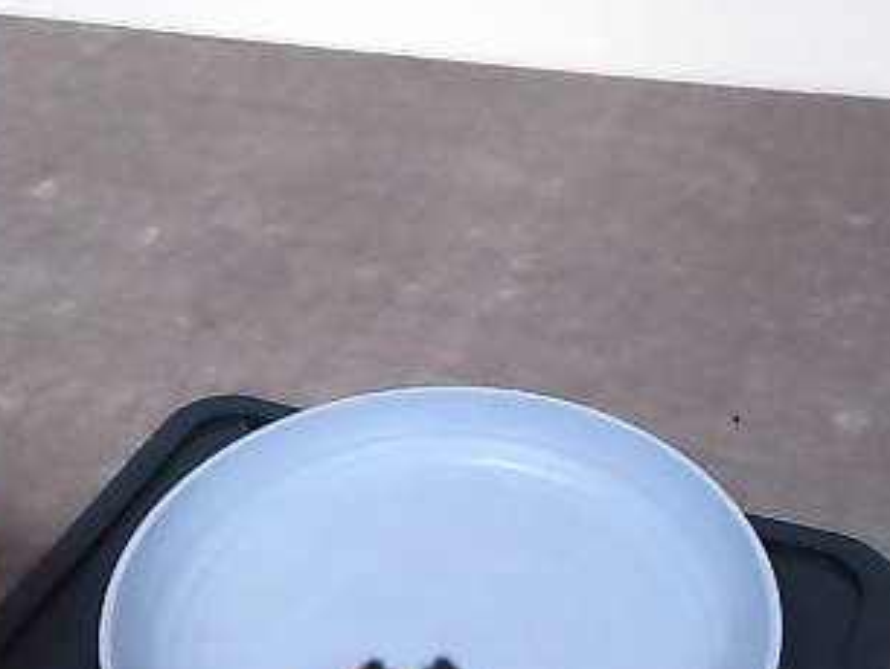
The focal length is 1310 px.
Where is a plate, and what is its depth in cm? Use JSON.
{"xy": [516, 533], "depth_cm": 44.0}
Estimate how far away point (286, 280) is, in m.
0.60
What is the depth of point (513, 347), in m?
0.54
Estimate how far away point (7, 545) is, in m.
0.47
